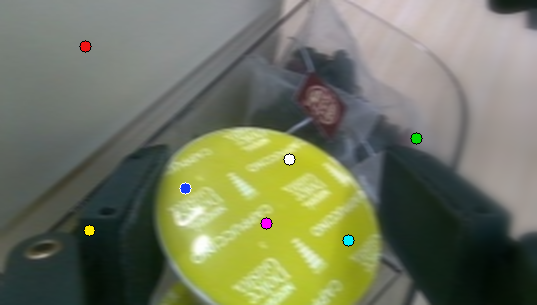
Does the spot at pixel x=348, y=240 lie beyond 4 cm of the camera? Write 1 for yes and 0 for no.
1
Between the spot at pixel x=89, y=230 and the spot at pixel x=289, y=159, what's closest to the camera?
spot at pixel x=89, y=230
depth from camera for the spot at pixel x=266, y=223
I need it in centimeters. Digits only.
7.9
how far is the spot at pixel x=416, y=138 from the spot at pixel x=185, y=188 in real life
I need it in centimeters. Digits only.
11.3
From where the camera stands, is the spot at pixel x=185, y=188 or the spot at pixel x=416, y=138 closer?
spot at pixel x=185, y=188
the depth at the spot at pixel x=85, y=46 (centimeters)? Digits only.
8.0
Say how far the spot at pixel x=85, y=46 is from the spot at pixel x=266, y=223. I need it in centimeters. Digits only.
5.4
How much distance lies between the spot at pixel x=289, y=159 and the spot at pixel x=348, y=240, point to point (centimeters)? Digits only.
2.2
